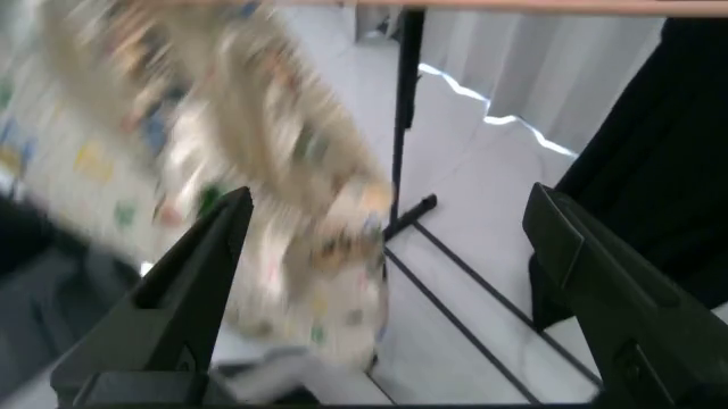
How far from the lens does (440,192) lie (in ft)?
4.397

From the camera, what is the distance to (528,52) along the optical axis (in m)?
1.288

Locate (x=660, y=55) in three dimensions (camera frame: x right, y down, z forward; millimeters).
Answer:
(401, -201, 483)

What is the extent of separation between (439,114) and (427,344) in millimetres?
965

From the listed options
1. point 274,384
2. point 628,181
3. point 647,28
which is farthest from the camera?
point 647,28

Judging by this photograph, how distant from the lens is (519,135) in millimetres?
1489

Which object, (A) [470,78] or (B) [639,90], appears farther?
(A) [470,78]

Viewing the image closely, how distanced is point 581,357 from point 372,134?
3.389 ft

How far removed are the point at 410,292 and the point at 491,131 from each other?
2.599 ft

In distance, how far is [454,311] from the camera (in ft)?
3.545

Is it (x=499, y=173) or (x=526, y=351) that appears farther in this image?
(x=499, y=173)

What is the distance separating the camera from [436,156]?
4.723 feet

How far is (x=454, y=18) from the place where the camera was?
1.472 metres

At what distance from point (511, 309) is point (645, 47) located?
2.738 feet

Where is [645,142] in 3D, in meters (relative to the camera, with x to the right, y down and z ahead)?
(0.363, -0.079, 0.461)

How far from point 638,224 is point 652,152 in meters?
0.091

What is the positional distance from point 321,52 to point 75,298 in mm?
1697

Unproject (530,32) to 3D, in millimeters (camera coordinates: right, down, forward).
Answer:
(579, -587, 1236)

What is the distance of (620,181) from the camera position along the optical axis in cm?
49.2

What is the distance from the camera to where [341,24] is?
77.25 inches

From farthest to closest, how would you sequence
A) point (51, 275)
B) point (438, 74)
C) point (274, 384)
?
1. point (438, 74)
2. point (274, 384)
3. point (51, 275)

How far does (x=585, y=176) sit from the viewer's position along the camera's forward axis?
0.637 m

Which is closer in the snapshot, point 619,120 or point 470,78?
point 619,120
